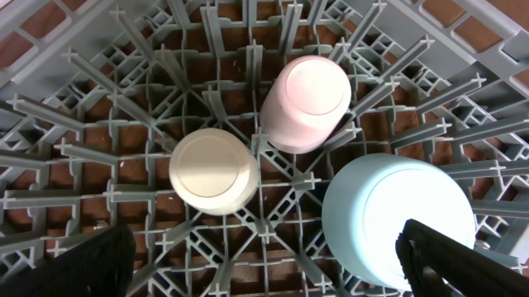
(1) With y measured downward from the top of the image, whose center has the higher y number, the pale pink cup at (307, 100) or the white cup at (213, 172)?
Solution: the white cup
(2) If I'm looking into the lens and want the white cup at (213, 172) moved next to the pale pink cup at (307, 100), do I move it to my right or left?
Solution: left
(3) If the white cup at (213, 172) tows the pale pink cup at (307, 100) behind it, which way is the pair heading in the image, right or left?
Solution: left
